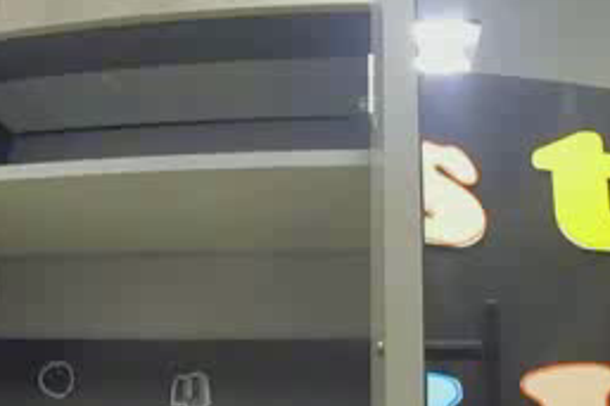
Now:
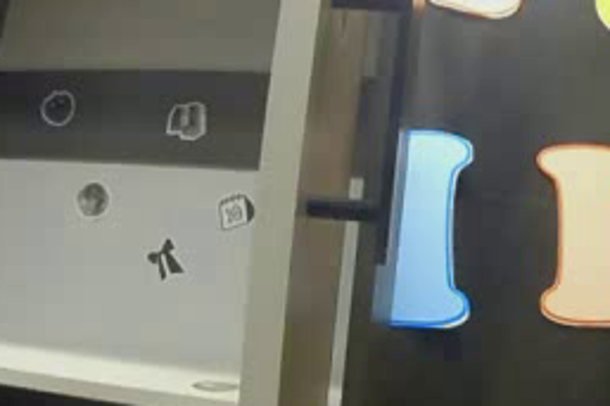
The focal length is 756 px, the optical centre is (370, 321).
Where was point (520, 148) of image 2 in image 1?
[504, 377]
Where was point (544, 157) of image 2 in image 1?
[527, 383]
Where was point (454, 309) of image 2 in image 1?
out of view
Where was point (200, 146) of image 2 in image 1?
out of view
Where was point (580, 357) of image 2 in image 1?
out of view
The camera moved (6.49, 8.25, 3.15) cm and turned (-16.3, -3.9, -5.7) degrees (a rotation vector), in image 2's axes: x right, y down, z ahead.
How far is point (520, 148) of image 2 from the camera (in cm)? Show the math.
Match in image 1: (504, 377)
Lens distortion: too large to triangulate
Depth by eye ~ 107.0 cm
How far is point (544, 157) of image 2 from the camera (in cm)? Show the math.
Match in image 1: (527, 383)
Lens distortion: too large to triangulate
Depth by eye ~ 107.4 cm
